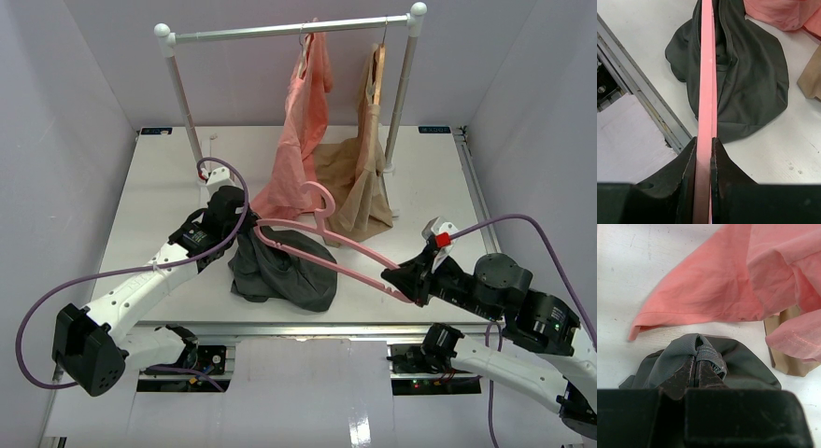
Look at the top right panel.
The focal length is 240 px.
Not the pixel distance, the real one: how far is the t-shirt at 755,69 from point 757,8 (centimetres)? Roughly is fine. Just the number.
19
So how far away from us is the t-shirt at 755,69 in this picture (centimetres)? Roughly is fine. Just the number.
44
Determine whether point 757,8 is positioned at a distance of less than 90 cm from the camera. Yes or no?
Yes.
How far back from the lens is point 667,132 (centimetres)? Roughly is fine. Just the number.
49
